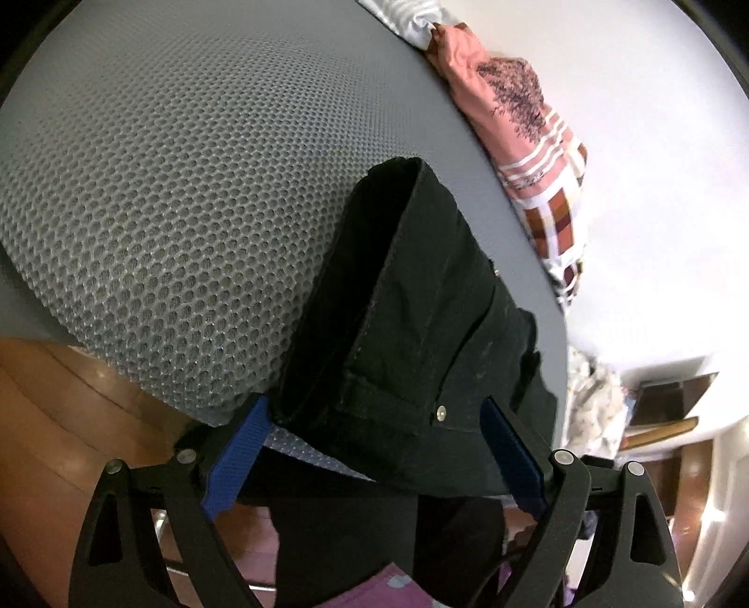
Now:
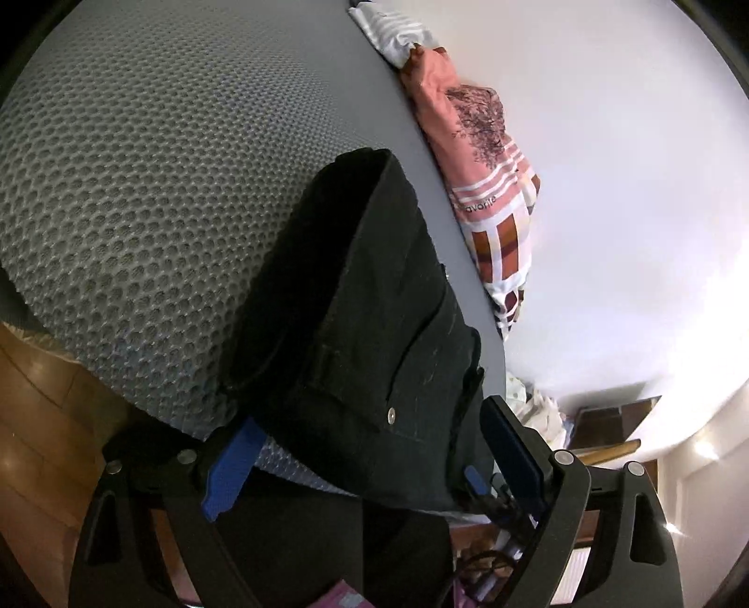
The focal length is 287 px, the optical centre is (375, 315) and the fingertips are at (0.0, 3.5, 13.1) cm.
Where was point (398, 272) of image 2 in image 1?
[435, 290]
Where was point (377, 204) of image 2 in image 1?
[412, 225]
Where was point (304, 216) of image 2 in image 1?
[344, 242]
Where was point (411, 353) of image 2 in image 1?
[464, 351]
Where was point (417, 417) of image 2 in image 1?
[470, 409]
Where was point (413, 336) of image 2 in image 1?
[465, 337]
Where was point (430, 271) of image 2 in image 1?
[476, 276]
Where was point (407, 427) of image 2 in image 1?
[459, 421]
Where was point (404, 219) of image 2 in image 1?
[441, 232]
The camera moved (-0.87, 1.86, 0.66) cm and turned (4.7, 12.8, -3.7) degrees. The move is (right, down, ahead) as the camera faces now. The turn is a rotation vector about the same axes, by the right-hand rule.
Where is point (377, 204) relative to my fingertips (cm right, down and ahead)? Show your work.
In image 1: (412, 225)
Lens distortion: small
Without the rotation = (412, 225) rotated by (-4.7, -12.8, 3.7) degrees = (352, 251)
Parallax in y = 251 - 204 = 47 px
Pixels from centre = 251 - 315 = -64 px
Depth = (focal length * move down - pixels from centre * move ahead) / parallax = (287 * 1.86 - (-64) * 0.66) / 47 = (533.82 - (-42.24)) / 47 = 576.06 / 47 = 12.3 cm
Right of the camera: about 0.1 cm
Down from the camera: about -5.0 cm
Offset = (right, down, depth) - fingertips = (0.1, -5.0, 12.3) - (0.0, 3.5, 13.1) = (0.1, -8.5, -0.8) cm
Would the fingertips close on that exact spot? no
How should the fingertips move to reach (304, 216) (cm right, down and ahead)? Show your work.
In image 1: (344, 242)
Lens distortion: too large to triangulate
Depth by eye: about 14.0 cm
Right of the camera: about -3.7 cm
Down from the camera: about -5.2 cm
Offset = (right, down, depth) - fingertips = (-3.7, -5.2, 14.0) - (0.0, 3.5, 13.1) = (-3.7, -8.7, 0.9) cm
Would the fingertips close on that exact spot? no
